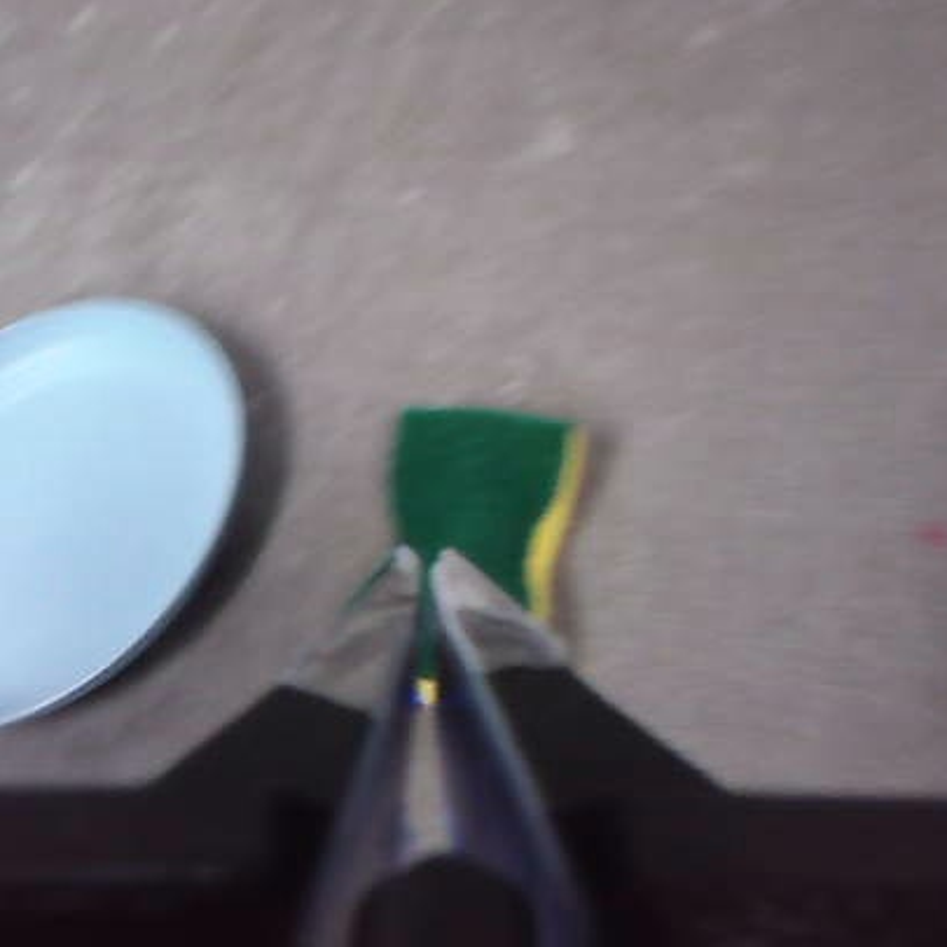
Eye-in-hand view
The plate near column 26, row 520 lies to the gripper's left.
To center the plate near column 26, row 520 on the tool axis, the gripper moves 17 cm left and 15 cm down.
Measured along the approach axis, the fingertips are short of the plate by 29 cm.
